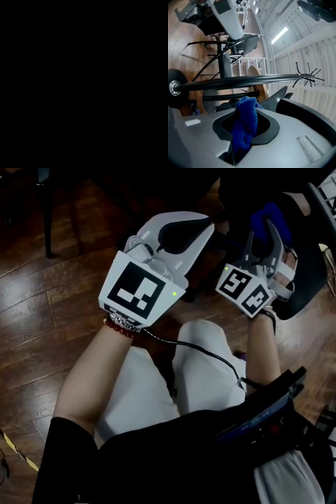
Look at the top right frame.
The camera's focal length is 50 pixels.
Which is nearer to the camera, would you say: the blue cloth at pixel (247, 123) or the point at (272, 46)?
The blue cloth at pixel (247, 123).
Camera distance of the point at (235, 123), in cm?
About 7.6 cm.
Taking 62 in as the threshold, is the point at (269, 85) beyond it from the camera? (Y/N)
Y.
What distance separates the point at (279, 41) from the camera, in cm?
About 215.5 cm.
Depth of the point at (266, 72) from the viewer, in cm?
About 243.9 cm.
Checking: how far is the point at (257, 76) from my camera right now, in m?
About 0.237 m.
